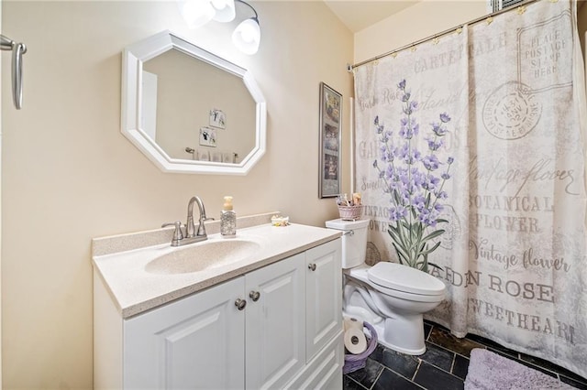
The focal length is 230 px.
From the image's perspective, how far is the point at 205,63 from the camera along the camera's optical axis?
1.15 metres

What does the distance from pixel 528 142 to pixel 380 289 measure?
1.29m

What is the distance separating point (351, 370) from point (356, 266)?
667mm

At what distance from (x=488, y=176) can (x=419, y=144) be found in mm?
494

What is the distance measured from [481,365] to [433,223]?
0.88 meters

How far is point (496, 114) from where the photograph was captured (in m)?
1.52

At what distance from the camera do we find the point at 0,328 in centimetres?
68

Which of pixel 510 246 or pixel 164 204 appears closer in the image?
pixel 164 204

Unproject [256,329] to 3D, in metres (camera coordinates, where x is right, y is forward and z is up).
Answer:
(-0.12, 0.77, -0.45)

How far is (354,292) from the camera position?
1.84 m

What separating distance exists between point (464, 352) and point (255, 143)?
187 centimetres

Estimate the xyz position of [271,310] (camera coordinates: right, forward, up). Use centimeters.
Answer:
(-8, 83, -42)

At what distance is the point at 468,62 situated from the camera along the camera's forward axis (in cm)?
159

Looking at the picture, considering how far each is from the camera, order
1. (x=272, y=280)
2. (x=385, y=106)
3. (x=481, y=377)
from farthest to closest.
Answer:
1. (x=385, y=106)
2. (x=481, y=377)
3. (x=272, y=280)

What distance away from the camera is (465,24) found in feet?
5.25

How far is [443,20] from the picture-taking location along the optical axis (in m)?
1.78

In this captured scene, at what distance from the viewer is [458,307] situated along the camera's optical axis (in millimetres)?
1604

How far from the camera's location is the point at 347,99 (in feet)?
7.19

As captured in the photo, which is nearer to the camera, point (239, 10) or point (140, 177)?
point (140, 177)

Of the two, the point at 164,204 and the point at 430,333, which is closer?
the point at 164,204

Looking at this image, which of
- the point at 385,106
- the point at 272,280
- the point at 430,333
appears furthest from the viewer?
the point at 385,106

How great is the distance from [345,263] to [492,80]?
5.22 ft

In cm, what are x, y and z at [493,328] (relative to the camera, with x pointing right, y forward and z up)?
(134, 154, -89)
